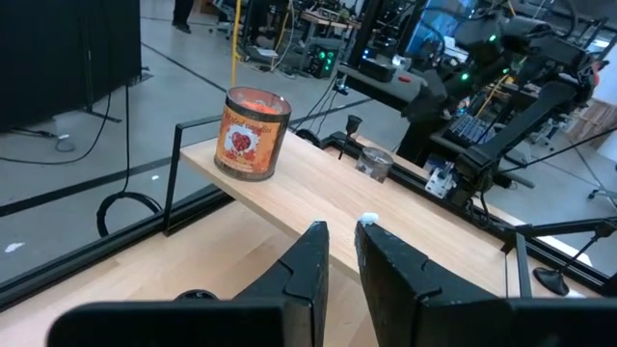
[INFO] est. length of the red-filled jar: 109 millimeters
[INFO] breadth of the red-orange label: 64 millimeters
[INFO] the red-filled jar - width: 71 millimeters
